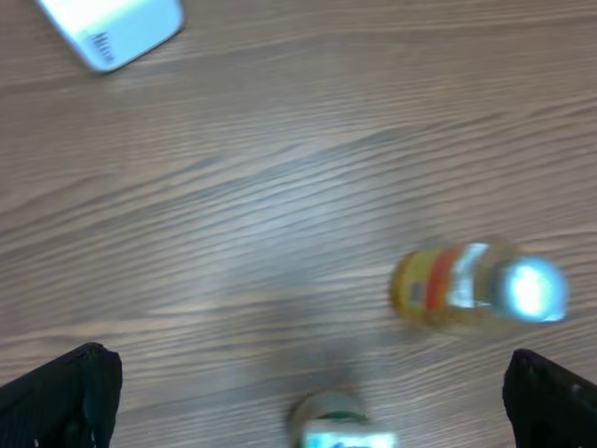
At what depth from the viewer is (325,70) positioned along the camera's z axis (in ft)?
1.219

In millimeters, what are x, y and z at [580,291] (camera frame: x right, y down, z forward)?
(254, 61, 354)

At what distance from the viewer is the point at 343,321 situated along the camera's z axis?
1.108 feet

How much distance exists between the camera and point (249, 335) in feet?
1.086

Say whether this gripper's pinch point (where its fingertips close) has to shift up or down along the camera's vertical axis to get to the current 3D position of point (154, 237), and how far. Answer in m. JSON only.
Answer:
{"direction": "up", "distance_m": 0.023}

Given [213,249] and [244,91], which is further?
[244,91]

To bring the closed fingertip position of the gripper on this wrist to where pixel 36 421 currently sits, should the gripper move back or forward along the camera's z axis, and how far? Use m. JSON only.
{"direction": "back", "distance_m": 0.023}

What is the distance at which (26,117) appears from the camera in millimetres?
348

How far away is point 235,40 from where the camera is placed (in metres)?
0.371

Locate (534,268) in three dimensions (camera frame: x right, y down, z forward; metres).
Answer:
(0.111, 0.021, 0.186)

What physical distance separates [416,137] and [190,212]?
0.693 feet

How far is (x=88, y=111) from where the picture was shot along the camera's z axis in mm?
352

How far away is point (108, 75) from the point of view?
358 millimetres

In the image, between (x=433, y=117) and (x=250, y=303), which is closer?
(x=250, y=303)

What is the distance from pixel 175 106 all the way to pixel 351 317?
23.8 cm

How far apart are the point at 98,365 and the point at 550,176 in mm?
402

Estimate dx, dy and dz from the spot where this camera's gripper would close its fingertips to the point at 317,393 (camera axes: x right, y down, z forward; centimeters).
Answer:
(1.4, 10.2, 22.8)

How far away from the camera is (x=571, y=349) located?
346 mm

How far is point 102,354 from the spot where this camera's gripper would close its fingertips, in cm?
4.7

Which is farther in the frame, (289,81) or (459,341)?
(289,81)

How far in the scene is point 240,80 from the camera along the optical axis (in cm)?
36.5

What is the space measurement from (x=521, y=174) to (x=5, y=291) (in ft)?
1.489

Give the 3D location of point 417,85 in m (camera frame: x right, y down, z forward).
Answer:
(0.111, -0.130, 0.375)

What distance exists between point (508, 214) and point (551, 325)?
0.342 ft

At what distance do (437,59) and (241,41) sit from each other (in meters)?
0.185
